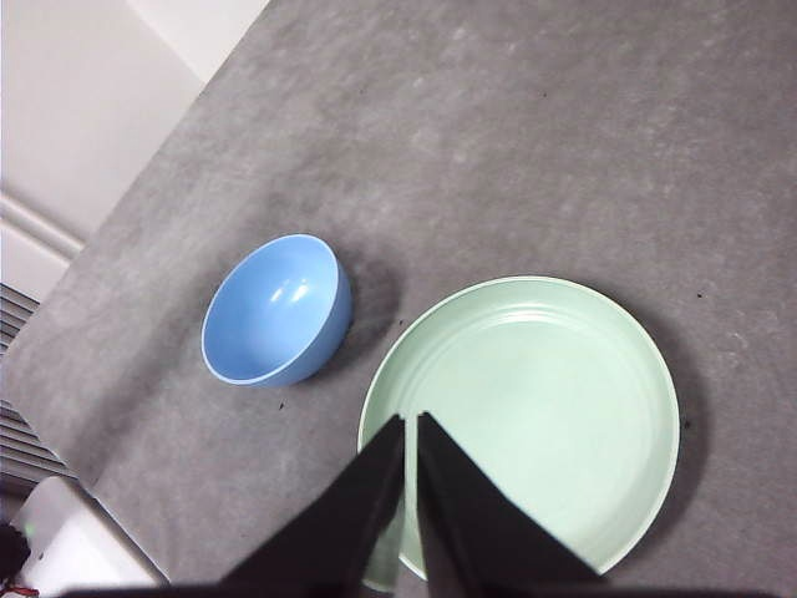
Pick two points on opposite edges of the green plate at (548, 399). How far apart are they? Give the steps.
Actual span ≈ 19.7 cm
Opposite edges: (359, 432), (679, 419)
Span in pixels = √((679 − 359)² + (432 − 419)²) = 320 px
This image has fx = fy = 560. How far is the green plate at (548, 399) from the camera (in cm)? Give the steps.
Distance = focal length × actual span / span in pixels = 560 × 19.7 / 320 = 34.5 cm
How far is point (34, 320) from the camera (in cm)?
73.7
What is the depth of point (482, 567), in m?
0.07
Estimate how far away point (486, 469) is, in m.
0.35
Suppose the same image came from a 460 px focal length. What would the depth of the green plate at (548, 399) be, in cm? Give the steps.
Distance = focal length × actual span / span in pixels = 460 × 19.7 / 320 = 28.3 cm
